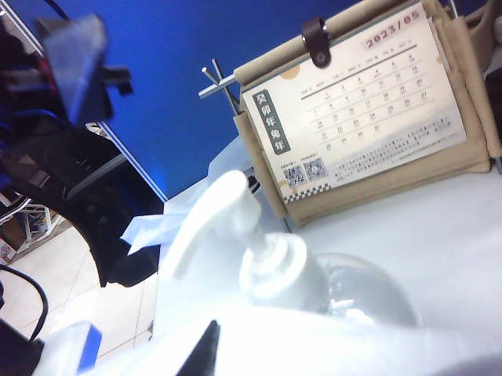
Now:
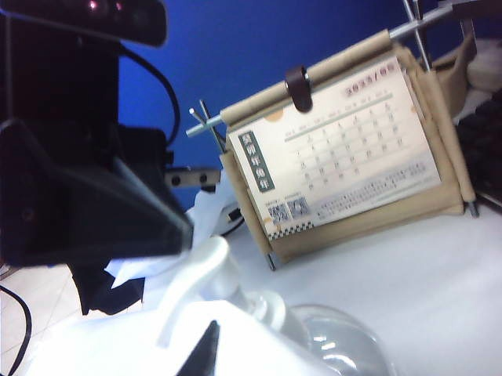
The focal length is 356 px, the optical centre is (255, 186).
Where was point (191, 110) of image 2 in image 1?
[204, 69]
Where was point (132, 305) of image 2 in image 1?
[149, 277]
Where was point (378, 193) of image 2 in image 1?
[399, 151]
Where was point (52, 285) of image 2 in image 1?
[71, 260]
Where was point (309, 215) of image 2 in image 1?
[326, 177]
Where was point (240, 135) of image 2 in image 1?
[254, 95]
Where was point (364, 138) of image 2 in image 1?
[385, 92]
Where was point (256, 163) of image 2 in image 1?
[271, 123]
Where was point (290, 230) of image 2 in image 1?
[306, 193]
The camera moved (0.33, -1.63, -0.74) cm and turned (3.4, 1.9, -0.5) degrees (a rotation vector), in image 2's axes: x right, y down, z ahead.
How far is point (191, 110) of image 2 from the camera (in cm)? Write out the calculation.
Same point in image 1: (204, 69)
Lens distortion: small
Corrected for the turn = (204, 69) rotated by (-3.4, -1.9, 0.5) degrees = (194, 91)
Shift in y = 91 - 110 = -19 px
Pixels from centre = 91 - 186 = -95 px
Depth = (focal length · move down - pixels from centre · move ahead) / shift = (356 · (-1.63) - (-95) · (-0.74)) / (-19) = (-580.28 - 70.3) / (-19) = -650.58 / (-19) = 34.2 cm
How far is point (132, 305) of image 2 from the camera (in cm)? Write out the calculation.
Same point in image 1: (149, 277)
Lens distortion: small
Corrected for the turn = (149, 277) rotated by (-3.4, -1.9, 0.5) degrees = (133, 300)
Shift in y = 300 - 305 = -5 px, too small to triangulate
Estimated depth ≈ 100.9 cm
